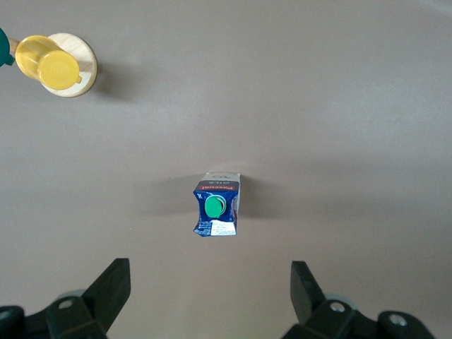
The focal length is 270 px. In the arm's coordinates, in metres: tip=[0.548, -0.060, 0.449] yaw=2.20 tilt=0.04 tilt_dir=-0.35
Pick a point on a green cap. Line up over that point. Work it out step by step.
Green cap: pixel (215, 203)
Where the gripper would land: (228, 192)
Offset right in the image ≈ -0.019 m
Offset up in the image ≈ -0.012 m
Image right, in the arm's axes = (cos(yaw), sin(yaw)) = (cos(2.20), sin(2.20)) = (-0.589, 0.808)
Image up, in the arm's axes = (-sin(yaw), cos(yaw)) = (-0.808, -0.589)
Move = offset right × image right + offset up × image up = -0.019 × (-0.589, 0.808) + (-0.012) × (-0.808, -0.589) = (0.021, -0.008) m
New position = tip + move = (0.548, -0.060) + (0.021, -0.008) = (0.569, -0.068) m
Distance to move = √(0.021² + (-0.008)²) = 0.022 m
Already lined up (within 0.02 m)? 0.022 ≥ 0.02, so no
